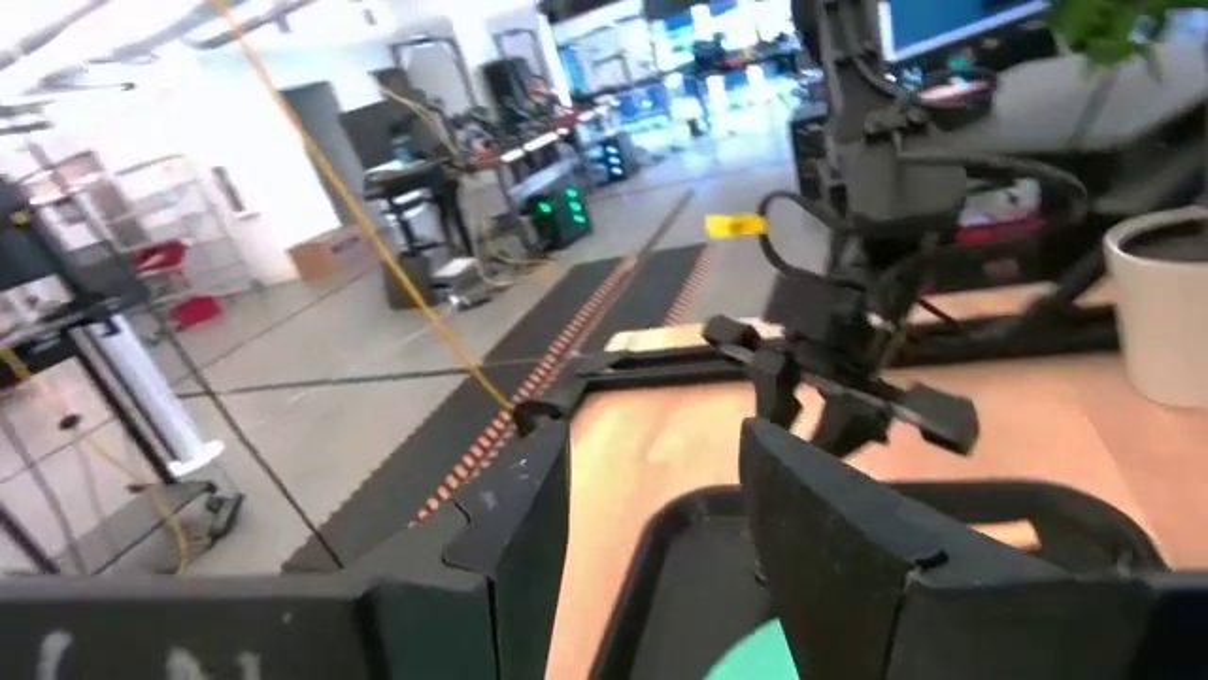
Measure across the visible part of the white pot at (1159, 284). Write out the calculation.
True span ≈ 16.3 cm
Edges: (1156, 214), (1156, 401)
Span in the image = 401 − 214 = 187 px
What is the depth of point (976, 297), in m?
0.746
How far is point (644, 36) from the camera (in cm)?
523.6
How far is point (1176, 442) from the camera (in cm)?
48.2
